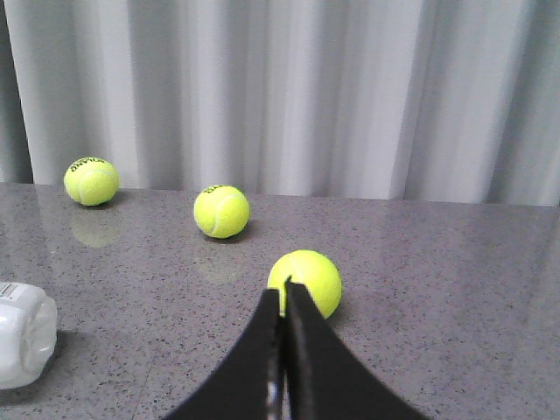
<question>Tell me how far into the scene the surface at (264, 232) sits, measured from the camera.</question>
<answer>0.568 m</answer>
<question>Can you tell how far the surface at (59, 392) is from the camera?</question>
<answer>0.316 m</answer>
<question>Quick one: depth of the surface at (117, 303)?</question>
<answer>0.414 m</answer>
